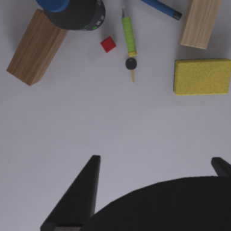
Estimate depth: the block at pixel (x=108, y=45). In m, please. 0.364
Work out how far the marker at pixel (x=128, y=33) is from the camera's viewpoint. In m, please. 0.359
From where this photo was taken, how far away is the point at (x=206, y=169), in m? 0.475
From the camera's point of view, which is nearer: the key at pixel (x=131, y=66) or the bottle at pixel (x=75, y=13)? bottle
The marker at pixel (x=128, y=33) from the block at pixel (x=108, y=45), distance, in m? 0.041
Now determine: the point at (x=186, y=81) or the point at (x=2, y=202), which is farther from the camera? point at (x=2, y=202)
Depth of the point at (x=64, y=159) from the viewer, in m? 0.485
